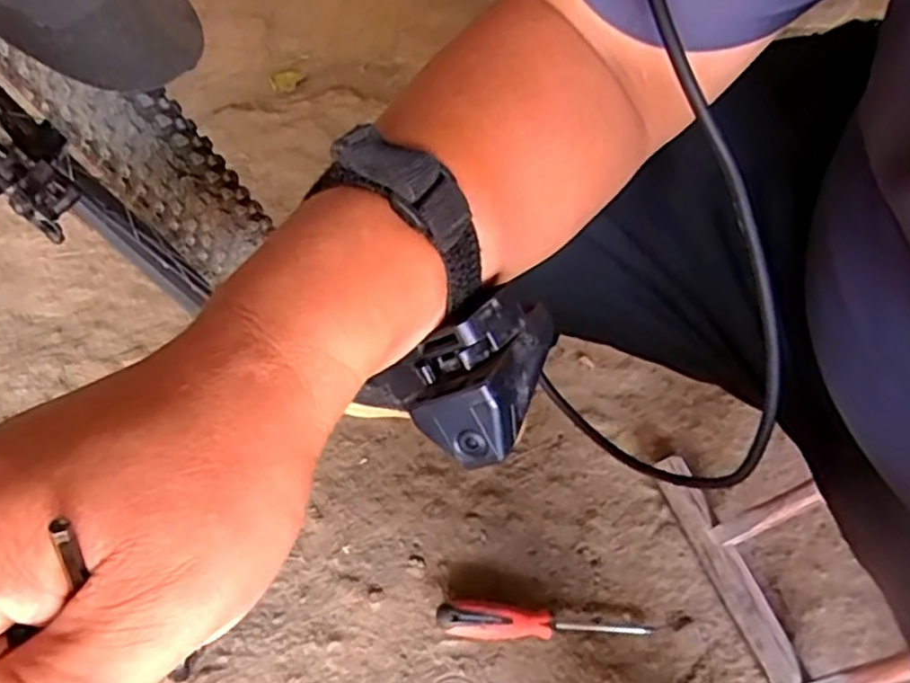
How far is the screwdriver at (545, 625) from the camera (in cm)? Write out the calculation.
Opposite edges: (435, 614), (657, 631)
Real size across the view: about 21.1 cm
Size in the image = sqrt((657 - 435)^2 + (631 - 614)^2) = 223 px
Focal length: about 710 px
Depth = focal length * real size / size in the image = 710 * 21.1 / 223 = 67.2 cm
